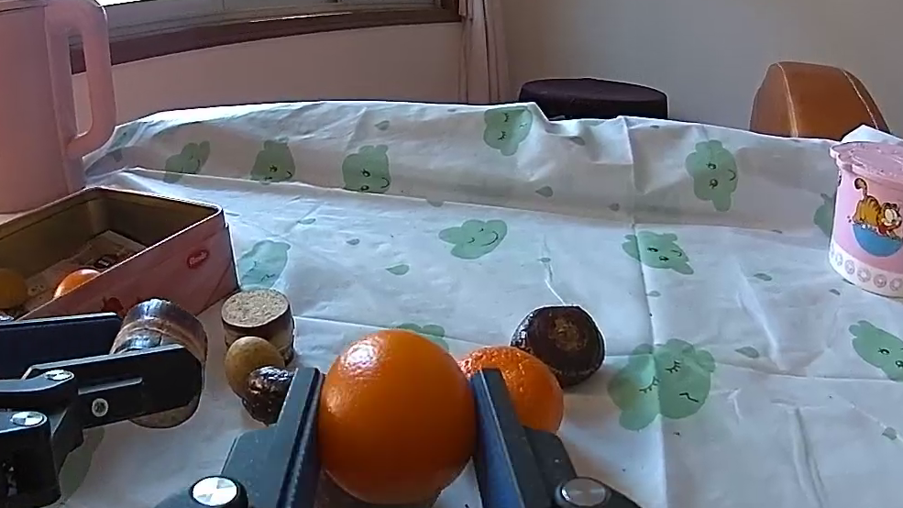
**Question:** Horizontal direction for moving the large orange @ column 398, row 428 to the kettle? (left/right)
**Answer:** left

**Question:** With the camera as the reference point, is the kettle closer or farther than the large orange @ column 398, row 428?
**Answer:** farther

**Question:** Is the large orange @ column 398, row 428 too wide to go between the gripper's fingers at their full opening of 6 centimetres? Answer yes or no.
**Answer:** no

**Question:** Down or up in the picture: which way must the kettle go to end up at the large orange @ column 398, row 428?
**Answer:** down

